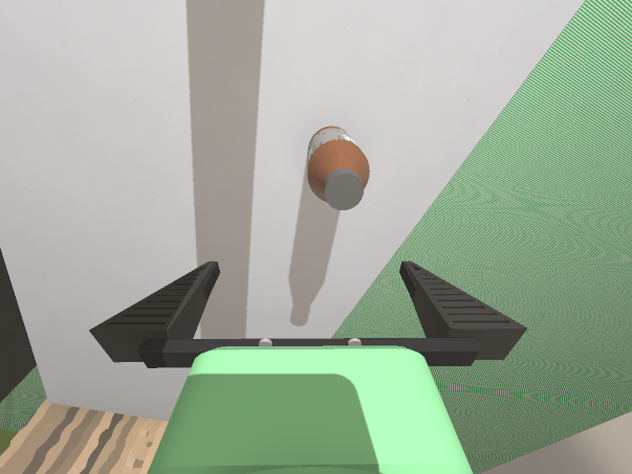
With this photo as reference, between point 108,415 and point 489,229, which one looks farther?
point 489,229

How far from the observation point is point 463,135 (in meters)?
0.30

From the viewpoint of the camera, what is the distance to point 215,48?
249 millimetres

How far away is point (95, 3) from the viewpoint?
229 millimetres

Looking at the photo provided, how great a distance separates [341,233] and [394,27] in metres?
0.24

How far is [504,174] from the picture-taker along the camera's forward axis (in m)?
1.27

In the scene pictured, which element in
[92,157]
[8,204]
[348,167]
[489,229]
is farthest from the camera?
[489,229]

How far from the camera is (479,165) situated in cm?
124.7

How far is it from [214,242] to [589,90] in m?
1.65

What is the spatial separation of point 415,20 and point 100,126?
14.24 inches

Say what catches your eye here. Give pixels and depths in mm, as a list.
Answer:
- bottle [338,160]: 198 mm

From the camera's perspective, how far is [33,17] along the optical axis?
232 millimetres

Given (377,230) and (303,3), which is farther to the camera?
(377,230)

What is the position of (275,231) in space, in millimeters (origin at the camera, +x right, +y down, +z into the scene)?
(-61, -8, 364)

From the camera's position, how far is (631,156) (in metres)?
1.24

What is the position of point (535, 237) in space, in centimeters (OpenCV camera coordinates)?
(131.8, 0.0, 148.4)

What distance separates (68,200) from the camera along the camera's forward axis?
13.00 inches

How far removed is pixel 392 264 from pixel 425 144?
134.8 centimetres
